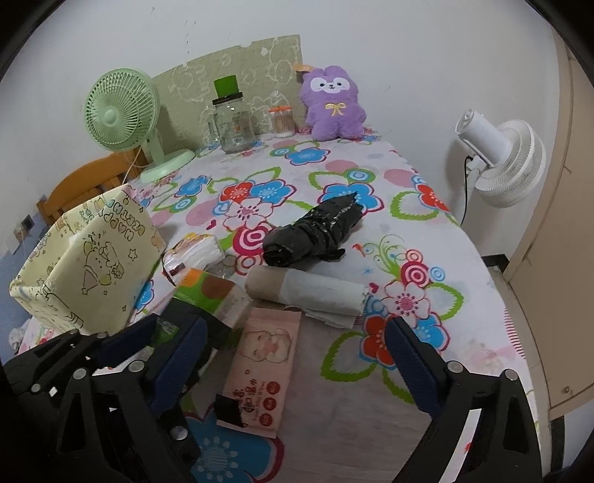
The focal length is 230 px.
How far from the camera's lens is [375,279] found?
181 millimetres

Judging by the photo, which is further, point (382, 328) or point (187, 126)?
point (187, 126)

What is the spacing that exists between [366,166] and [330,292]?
0.849ft

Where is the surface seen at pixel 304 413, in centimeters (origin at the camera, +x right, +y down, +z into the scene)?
(0.6, 9.7, 11.6)

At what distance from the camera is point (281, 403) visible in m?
0.116

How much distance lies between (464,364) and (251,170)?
40.2cm

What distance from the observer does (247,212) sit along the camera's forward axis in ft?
0.911

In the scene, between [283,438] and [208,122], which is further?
[208,122]

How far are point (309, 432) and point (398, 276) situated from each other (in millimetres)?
138

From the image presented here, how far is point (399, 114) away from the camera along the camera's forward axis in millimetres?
515

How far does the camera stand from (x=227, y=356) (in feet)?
0.493

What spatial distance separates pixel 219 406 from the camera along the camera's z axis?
11.8 centimetres

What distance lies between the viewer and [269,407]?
11.5cm

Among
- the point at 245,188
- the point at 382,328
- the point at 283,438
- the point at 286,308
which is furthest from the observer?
the point at 245,188

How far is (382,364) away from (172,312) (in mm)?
142

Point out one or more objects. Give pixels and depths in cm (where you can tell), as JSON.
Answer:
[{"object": "wooden chair", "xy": [85, 182]}, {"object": "green fan", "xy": [118, 113]}, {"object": "white fan", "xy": [509, 163]}, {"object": "purple plush", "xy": [332, 106], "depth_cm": 41.3}, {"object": "white bag roll", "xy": [307, 293], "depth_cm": 16.3}, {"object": "glass jar", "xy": [233, 124]}]

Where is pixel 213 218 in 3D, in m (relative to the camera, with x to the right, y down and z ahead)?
(-0.108, -0.048, 0.285)

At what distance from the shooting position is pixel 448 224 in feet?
0.702
